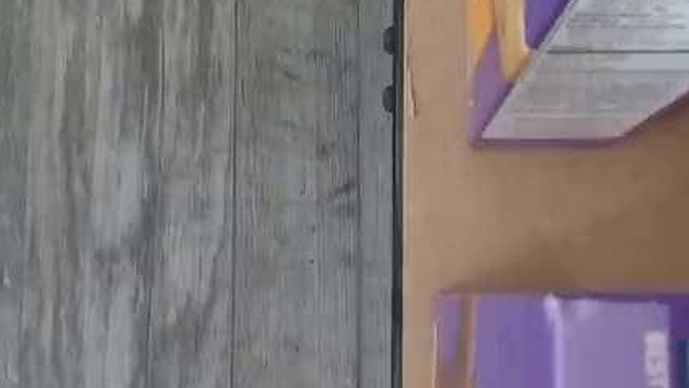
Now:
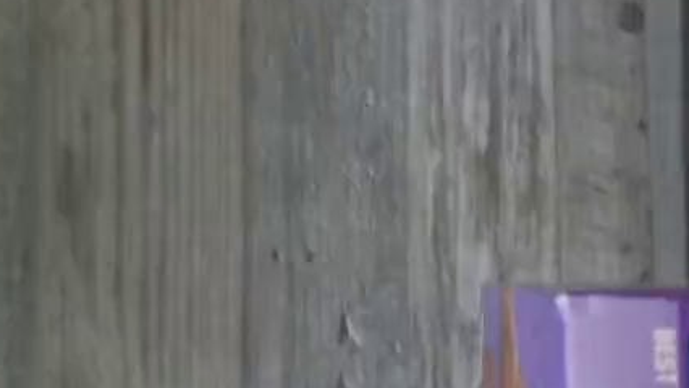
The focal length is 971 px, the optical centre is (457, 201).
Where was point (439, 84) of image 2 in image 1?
out of view
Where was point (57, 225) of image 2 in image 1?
out of view
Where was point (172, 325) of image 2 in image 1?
out of view
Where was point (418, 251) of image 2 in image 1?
[41, 151]
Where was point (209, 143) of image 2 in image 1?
out of view
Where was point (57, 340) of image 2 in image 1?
out of view
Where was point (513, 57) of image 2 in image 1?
out of view
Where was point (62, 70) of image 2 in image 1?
out of view
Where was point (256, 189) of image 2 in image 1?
out of view
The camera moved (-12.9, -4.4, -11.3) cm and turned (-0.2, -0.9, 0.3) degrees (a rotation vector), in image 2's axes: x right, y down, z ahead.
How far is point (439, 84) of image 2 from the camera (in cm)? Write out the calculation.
Match in image 1: out of view, so can't triangulate
Depth by eye ~ 48.7 cm
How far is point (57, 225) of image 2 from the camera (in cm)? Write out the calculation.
Match in image 1: out of view, so can't triangulate
Depth by eye ~ 47.0 cm
